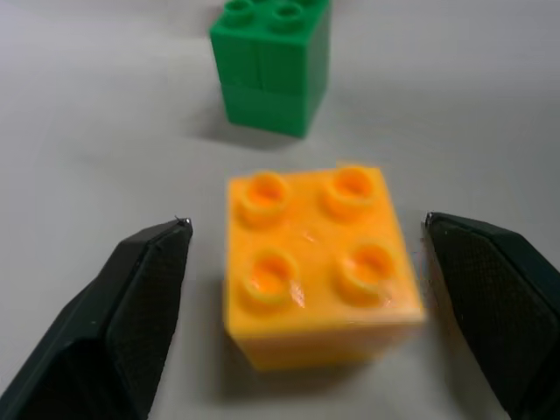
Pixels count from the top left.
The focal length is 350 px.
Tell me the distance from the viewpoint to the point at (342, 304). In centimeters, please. 6.4
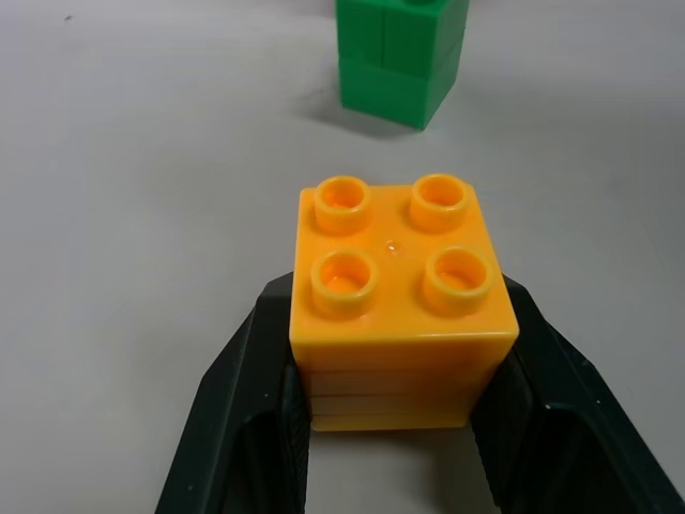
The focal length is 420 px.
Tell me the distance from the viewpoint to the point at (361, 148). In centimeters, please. 14.2
